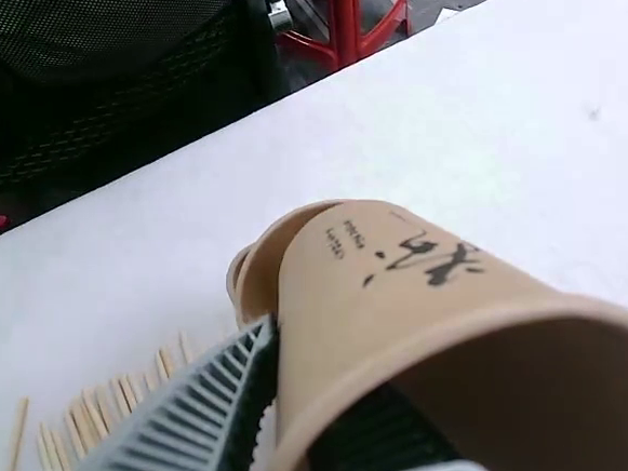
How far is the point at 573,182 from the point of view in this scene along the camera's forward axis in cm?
36.8

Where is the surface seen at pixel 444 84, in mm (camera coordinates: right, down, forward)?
(107, -124, 410)

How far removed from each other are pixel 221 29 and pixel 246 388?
55.0cm

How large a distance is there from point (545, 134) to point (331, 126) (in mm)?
164

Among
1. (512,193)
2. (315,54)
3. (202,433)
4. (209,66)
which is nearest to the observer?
(202,433)

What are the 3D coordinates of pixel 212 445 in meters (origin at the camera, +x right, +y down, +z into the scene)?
(-0.019, 0.039, 0.091)

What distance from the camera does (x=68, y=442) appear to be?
1.088 feet

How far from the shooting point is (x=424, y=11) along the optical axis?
4.617 feet

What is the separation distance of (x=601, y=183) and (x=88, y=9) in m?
0.476

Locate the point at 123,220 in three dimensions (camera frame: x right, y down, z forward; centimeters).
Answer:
(-15.1, -1.2, 38.6)

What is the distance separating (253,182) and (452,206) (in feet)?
0.504

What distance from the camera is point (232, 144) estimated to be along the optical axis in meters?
0.404

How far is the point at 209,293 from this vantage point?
0.361 m

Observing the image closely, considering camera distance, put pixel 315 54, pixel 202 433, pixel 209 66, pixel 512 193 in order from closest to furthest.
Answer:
pixel 202 433, pixel 512 193, pixel 209 66, pixel 315 54

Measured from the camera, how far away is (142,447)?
0.291 ft

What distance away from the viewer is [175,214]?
0.385m

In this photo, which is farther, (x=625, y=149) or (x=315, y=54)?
(x=315, y=54)

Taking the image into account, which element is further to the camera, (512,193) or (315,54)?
(315,54)

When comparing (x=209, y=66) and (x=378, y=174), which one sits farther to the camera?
(x=209, y=66)

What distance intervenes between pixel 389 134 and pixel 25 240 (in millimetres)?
302

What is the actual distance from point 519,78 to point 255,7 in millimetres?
295

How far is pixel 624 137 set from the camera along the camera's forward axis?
379 mm

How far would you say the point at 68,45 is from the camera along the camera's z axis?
0.496 meters
